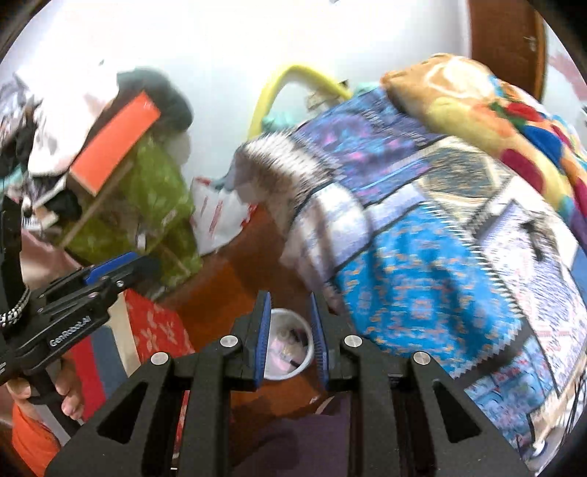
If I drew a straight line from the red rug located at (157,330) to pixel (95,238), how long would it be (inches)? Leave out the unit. 14.0
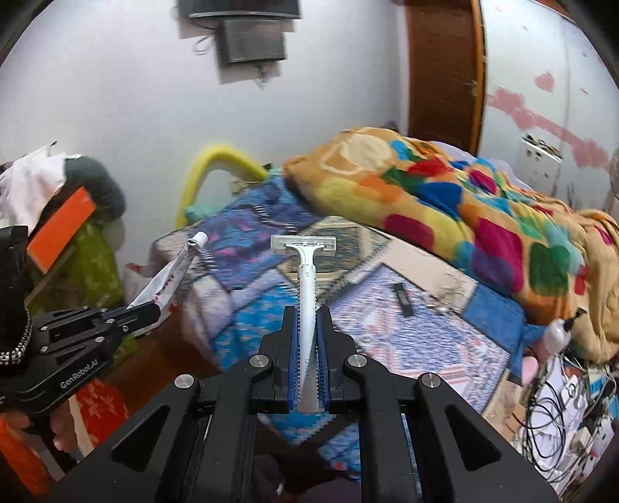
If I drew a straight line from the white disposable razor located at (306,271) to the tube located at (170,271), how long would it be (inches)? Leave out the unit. 5.2
